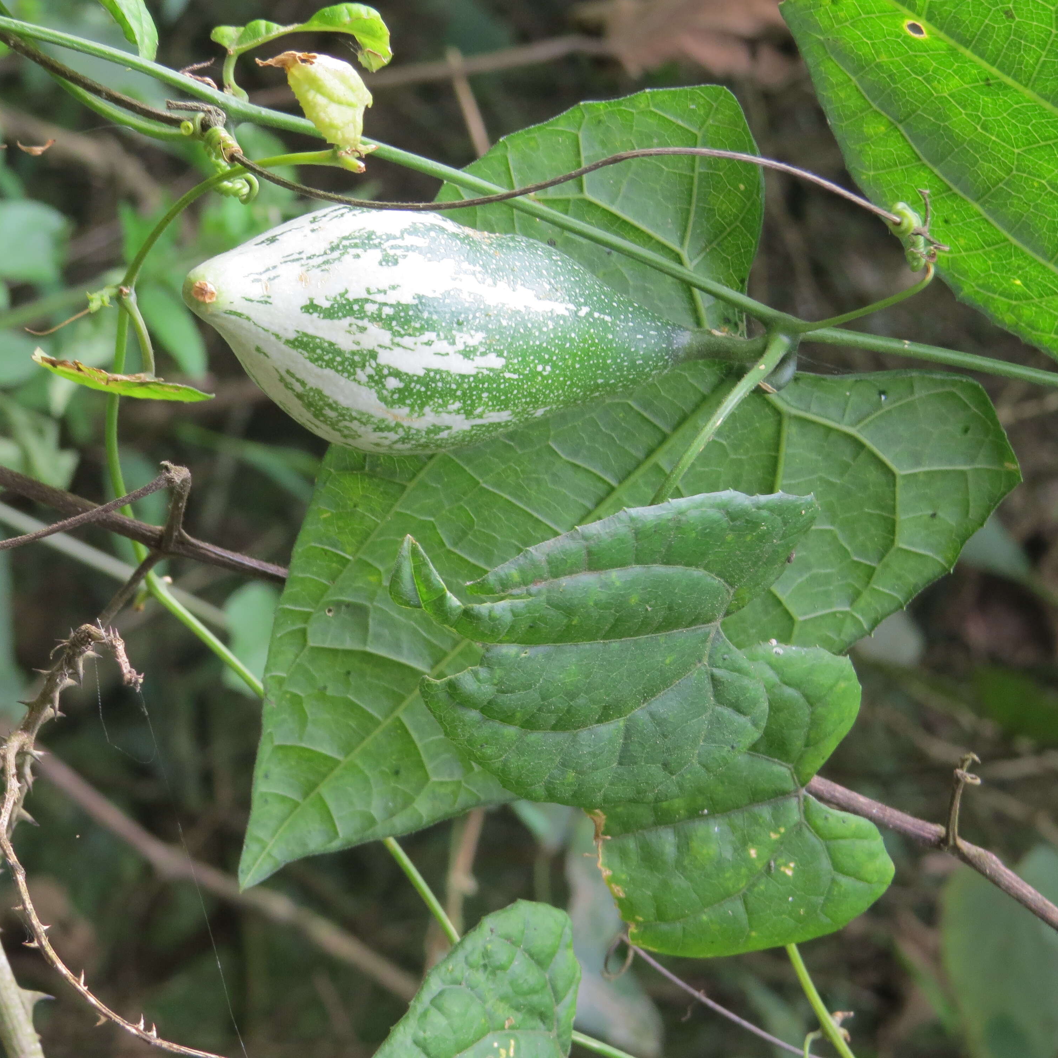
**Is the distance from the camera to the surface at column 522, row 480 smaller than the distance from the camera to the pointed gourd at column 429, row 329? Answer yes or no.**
No

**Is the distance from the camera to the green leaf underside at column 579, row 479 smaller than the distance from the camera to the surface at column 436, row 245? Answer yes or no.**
No

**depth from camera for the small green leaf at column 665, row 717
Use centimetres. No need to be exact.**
Around 20 cm

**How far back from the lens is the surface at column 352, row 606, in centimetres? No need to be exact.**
Around 22 cm

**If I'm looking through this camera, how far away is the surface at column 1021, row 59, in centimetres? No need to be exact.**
Around 20 cm

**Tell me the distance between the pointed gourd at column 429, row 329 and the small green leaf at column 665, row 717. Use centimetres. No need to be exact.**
Around 6 cm

